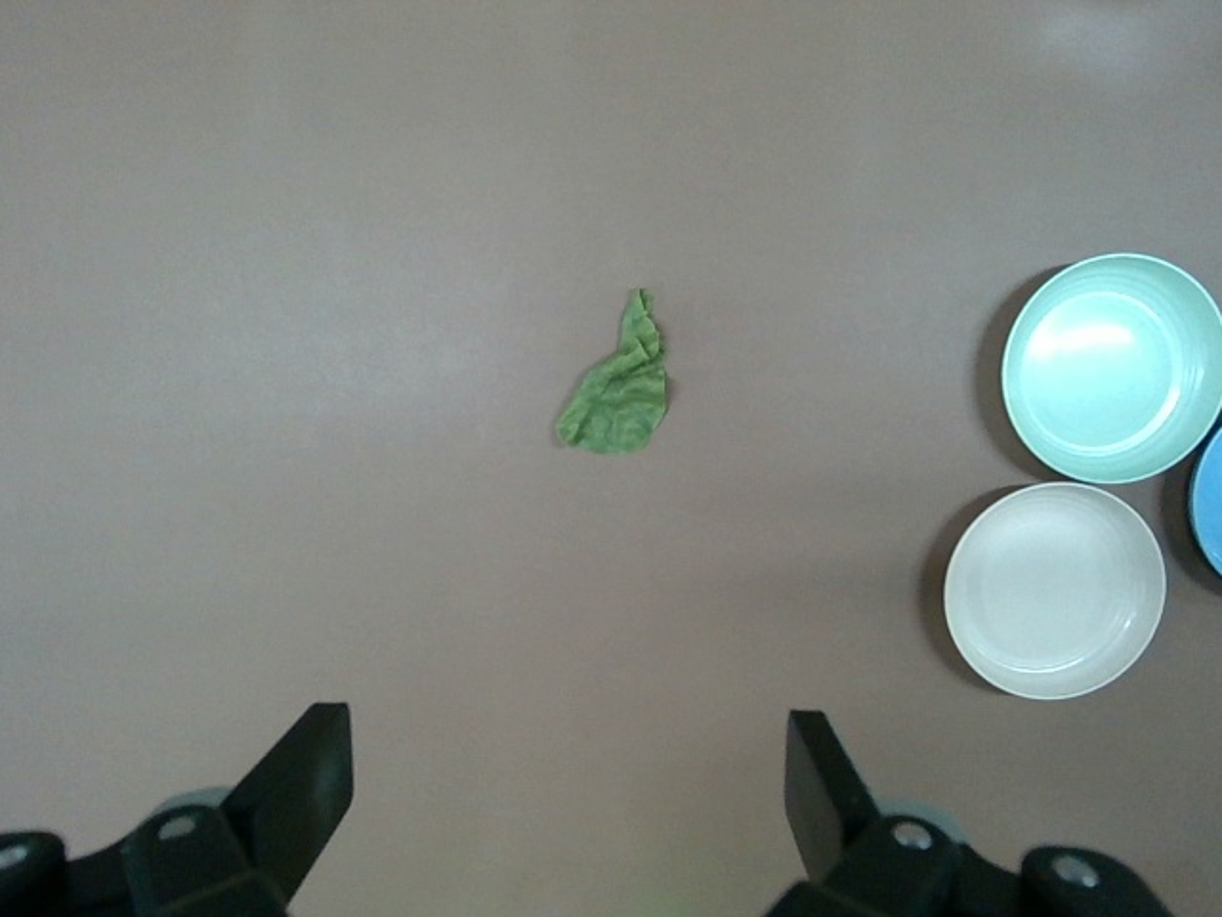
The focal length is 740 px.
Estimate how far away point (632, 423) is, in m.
0.660
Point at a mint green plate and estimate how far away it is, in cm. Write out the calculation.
Location: (1114, 348)
Edge pixels: (1112, 255), (1112, 482)
Span in the image = 482 - 255 = 227 px
Physical span: about 19.7 cm
Depth = focal length * physical span / span in the image = 740 * 19.7 / 227 = 64.2 cm
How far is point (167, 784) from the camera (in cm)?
69.4
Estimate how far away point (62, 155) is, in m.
0.642
